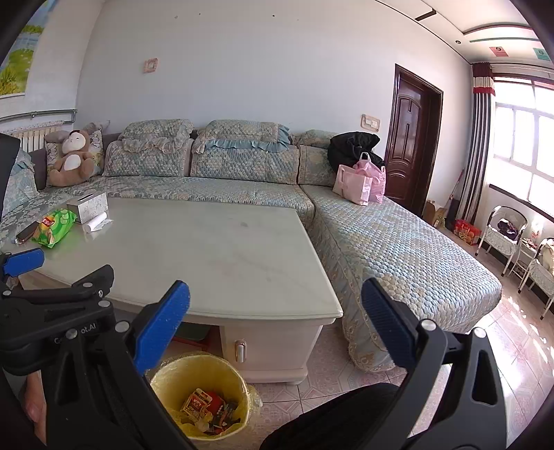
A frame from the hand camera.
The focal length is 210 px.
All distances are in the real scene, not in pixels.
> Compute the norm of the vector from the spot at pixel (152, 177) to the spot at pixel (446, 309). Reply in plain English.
It's about 212 centimeters.
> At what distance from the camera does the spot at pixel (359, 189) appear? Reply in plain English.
147 centimeters or so.
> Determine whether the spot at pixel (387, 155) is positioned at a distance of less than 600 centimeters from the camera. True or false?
true
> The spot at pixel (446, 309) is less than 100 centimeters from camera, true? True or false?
true
